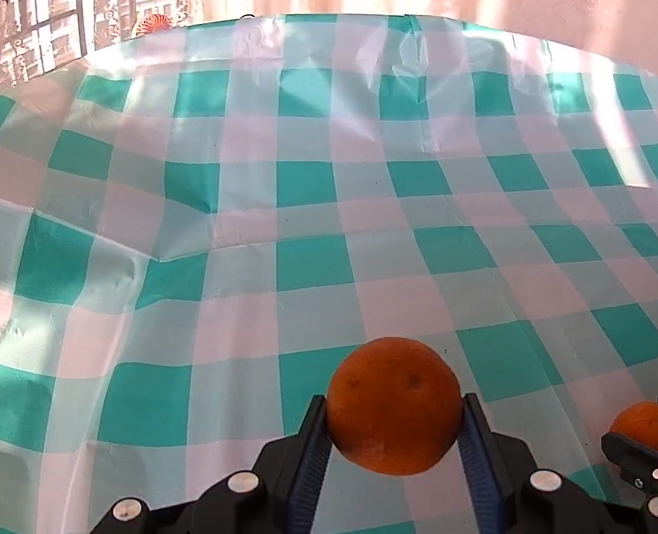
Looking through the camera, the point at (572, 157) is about 397 mm away.
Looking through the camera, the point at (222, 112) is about 393 mm away.
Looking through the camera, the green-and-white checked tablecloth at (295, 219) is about 355 mm away.
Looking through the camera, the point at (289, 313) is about 269 mm away.
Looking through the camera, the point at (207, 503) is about 65 mm away.
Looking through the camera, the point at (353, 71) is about 405 mm away.
